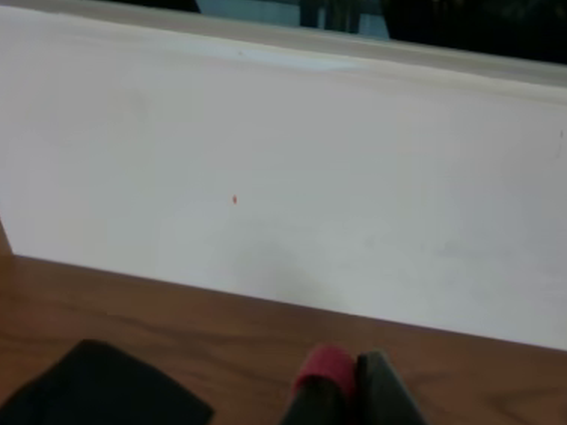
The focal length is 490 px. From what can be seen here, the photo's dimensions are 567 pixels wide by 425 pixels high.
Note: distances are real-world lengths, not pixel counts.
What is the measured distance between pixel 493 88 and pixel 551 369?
40.5 cm

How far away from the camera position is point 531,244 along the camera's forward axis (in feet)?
1.834

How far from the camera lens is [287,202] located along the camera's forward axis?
2.026ft

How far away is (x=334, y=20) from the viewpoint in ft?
1.665

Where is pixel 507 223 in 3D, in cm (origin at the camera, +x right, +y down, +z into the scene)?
(26.5, 1.4, 55.1)

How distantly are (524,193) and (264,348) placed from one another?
15.05 inches

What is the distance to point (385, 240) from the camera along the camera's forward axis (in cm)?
61.2

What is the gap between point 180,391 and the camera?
1.992ft

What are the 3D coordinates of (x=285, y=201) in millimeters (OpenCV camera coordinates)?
(5, -14, 617)

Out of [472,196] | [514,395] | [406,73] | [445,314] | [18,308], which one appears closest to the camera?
[406,73]

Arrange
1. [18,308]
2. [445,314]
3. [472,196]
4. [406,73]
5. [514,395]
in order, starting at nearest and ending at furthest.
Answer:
1. [406,73]
2. [472,196]
3. [514,395]
4. [445,314]
5. [18,308]

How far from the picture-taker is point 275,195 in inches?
24.24

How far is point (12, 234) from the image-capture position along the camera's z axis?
779mm

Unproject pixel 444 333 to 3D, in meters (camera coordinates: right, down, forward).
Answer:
(0.229, 0.173, 0.677)

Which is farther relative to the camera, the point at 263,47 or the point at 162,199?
the point at 162,199

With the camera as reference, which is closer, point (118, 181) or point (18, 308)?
point (118, 181)

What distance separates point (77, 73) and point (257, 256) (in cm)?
31.0

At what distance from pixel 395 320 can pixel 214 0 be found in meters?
0.473

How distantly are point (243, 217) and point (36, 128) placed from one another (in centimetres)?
27.3

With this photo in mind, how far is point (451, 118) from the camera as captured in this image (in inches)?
19.52

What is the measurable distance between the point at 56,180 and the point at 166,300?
0.219 meters

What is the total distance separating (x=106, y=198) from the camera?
0.688 m

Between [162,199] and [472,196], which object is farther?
[162,199]
